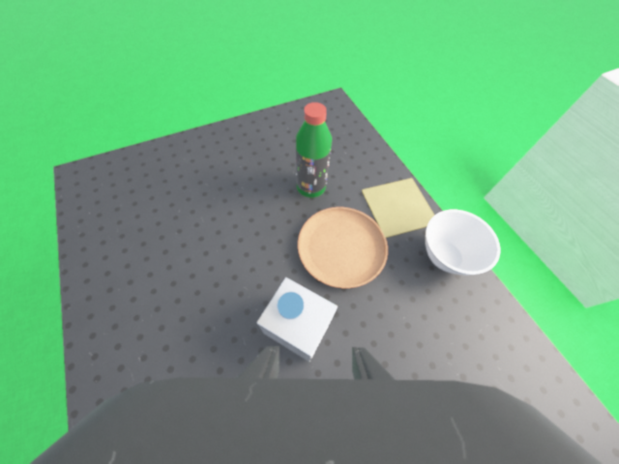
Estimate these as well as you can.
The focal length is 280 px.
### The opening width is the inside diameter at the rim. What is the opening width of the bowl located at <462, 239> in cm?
10.2 cm

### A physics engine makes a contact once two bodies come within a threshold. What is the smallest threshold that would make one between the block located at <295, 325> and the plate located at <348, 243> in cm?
4.0 cm

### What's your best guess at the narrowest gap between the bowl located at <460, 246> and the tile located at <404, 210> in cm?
2.6 cm

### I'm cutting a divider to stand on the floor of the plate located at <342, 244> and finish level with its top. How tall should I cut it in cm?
1.2 cm

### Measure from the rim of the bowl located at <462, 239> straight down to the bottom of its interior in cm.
5.5 cm

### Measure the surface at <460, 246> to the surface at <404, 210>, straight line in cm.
11.0 cm

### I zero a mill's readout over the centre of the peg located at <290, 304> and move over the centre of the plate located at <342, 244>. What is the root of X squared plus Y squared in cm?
14.1 cm

